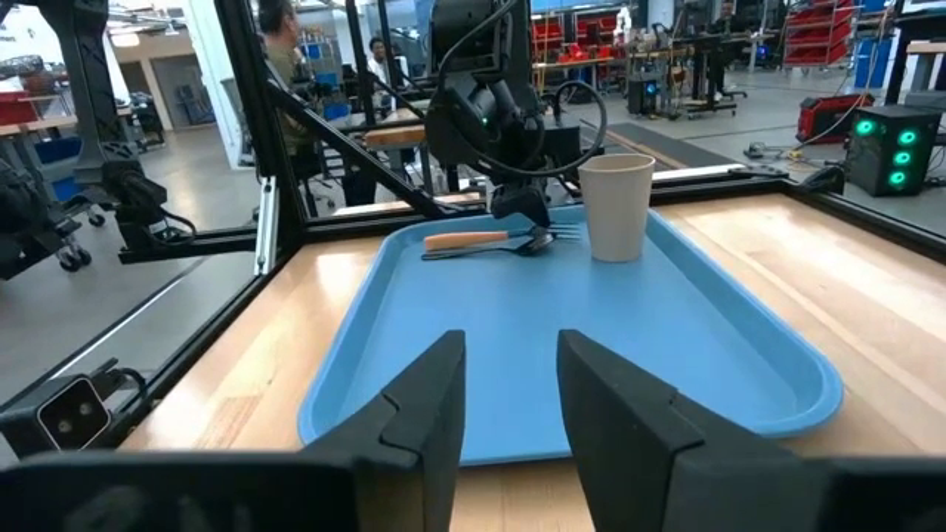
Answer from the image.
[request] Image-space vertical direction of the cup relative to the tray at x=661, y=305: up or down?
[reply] up
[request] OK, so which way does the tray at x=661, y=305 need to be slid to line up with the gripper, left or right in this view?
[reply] left
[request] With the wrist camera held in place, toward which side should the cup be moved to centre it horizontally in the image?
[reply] left
